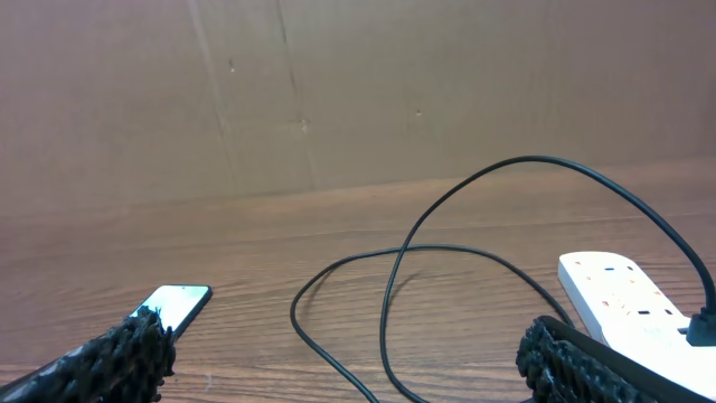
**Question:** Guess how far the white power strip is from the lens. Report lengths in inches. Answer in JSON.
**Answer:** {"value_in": 11}

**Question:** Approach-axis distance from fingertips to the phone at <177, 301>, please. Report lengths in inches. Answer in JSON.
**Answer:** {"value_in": 10}

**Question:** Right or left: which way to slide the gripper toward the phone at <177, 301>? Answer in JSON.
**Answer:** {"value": "left"}

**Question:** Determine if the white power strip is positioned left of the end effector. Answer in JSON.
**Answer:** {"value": false}

